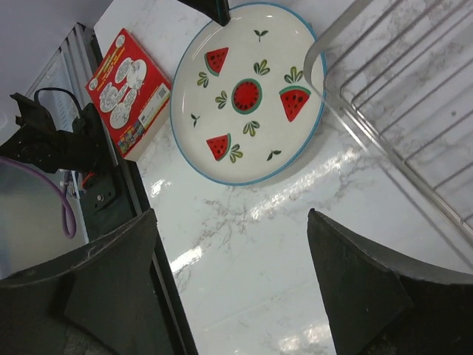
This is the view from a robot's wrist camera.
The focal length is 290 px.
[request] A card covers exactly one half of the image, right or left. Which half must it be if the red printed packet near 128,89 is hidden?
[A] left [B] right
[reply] A
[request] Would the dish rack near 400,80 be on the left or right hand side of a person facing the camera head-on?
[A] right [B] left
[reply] B
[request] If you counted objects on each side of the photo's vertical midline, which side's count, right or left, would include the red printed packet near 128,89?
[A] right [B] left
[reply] B
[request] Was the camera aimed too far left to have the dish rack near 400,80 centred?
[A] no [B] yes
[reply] B
